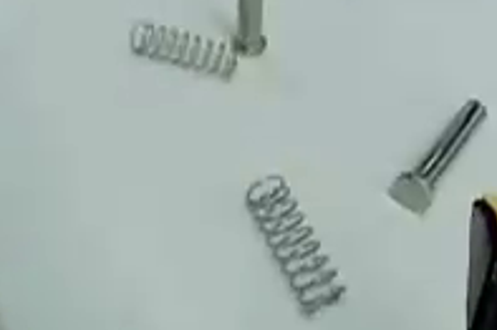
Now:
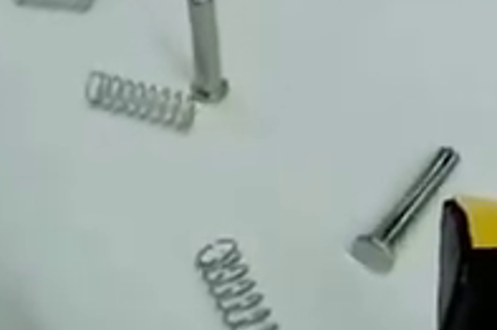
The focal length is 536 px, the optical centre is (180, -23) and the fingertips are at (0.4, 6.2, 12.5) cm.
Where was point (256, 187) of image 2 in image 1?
[298, 132]
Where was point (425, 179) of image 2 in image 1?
[455, 128]
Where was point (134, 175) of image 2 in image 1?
[180, 119]
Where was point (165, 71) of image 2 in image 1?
[207, 24]
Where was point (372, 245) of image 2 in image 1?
[412, 182]
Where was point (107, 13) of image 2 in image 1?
out of view
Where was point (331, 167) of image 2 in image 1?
[368, 116]
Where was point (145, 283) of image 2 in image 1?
[191, 224]
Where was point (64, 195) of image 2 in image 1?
[109, 139]
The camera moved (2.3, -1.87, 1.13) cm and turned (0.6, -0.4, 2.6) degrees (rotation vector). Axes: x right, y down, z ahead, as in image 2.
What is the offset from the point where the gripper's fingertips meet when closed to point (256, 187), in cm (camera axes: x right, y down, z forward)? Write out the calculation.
Match in image 1: (298, 132)
Lens distortion: too large to triangulate
Depth by eye: about 19.8 cm
Right of the camera: about 3.0 cm
Down from the camera: about 8.3 cm
From the fingertips = (right, down, depth) - fingertips = (3.0, 8.3, 19.8) - (0.4, 6.2, 12.5) = (2.6, 2.1, 7.3) cm
If I closed now, would that point be between the fingertips? no
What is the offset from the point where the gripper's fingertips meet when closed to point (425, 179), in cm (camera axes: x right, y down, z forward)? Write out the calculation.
Match in image 1: (455, 128)
Lens distortion: too large to triangulate
Depth by eye: about 18.0 cm
Right of the camera: about 9.4 cm
Down from the camera: about 7.7 cm
From the fingertips = (right, down, depth) - fingertips = (9.4, 7.7, 18.0) - (0.4, 6.2, 12.5) = (9.0, 1.5, 5.5) cm
If I closed now, would that point be between the fingertips? no
